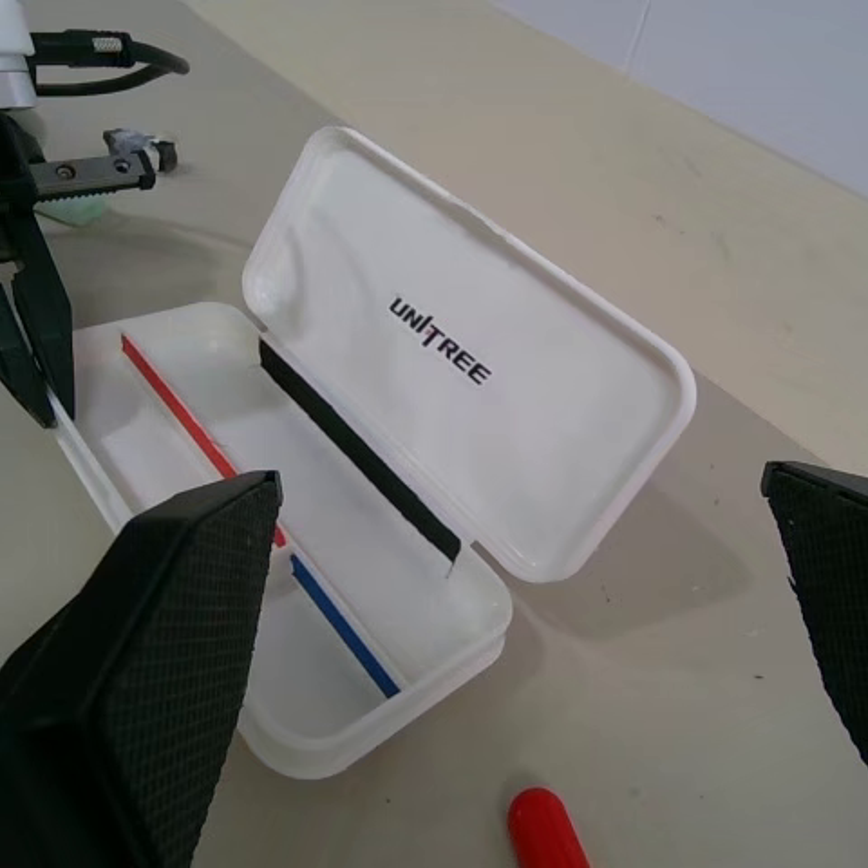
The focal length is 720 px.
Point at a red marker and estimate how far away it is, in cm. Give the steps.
Position in the image: (543, 836)
Opposite edges: (512, 841), (571, 824)
Apparent span = √((571 − 512)² + (841 − 824)²) = 61 px
True span ≈ 1.7 cm
Depth = focal length × true span ÷ apparent span = 720 × 1.7 ÷ 61 = 20.1 cm
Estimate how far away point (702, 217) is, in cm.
53.3
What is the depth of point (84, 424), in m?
0.279
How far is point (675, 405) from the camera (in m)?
0.200
